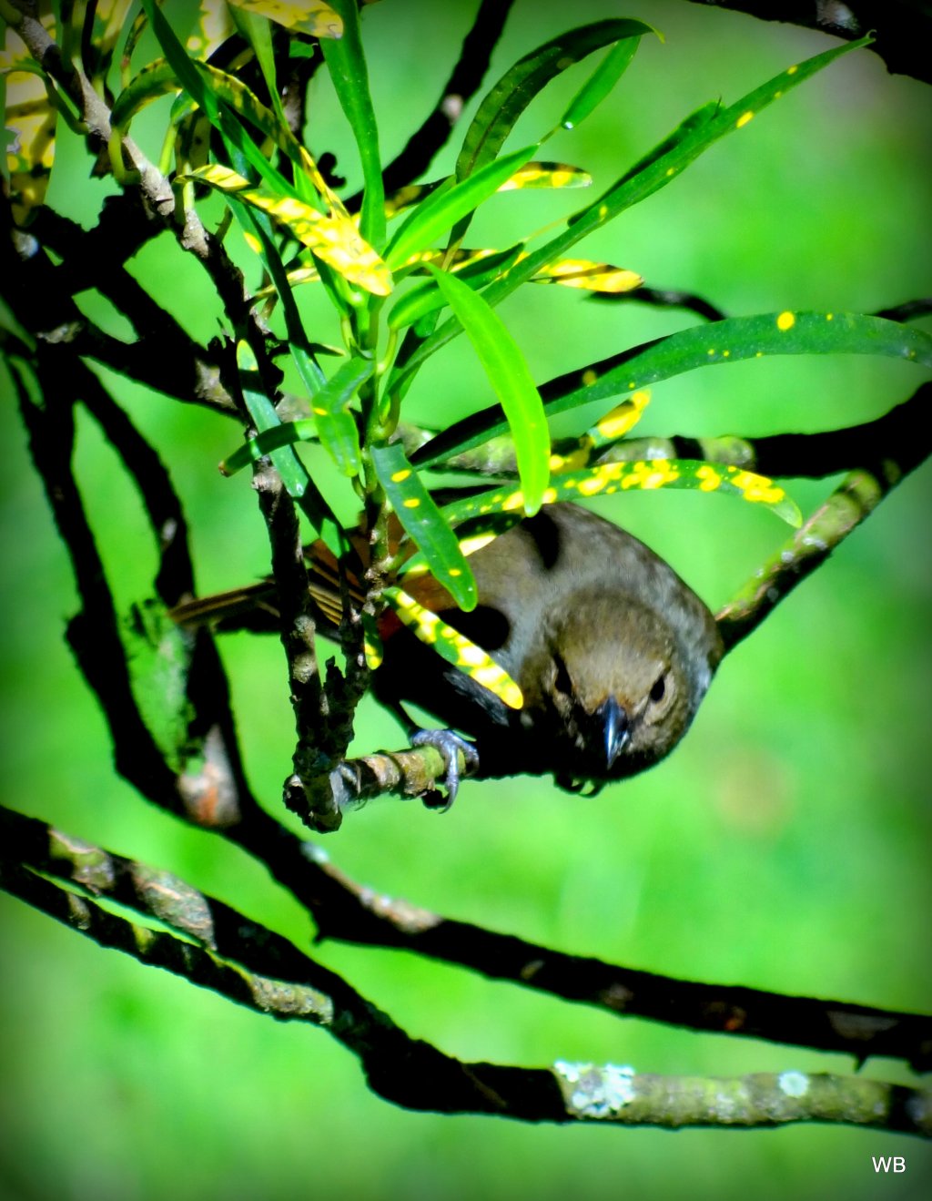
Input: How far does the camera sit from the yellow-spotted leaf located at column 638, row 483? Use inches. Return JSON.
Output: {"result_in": 13.4}
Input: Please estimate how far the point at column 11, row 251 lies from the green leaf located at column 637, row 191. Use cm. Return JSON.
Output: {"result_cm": 17.5}
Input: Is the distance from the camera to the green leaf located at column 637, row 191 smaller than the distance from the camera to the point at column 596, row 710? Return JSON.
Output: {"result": true}
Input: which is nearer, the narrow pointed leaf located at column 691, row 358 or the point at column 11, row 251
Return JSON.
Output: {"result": "narrow pointed leaf located at column 691, row 358"}
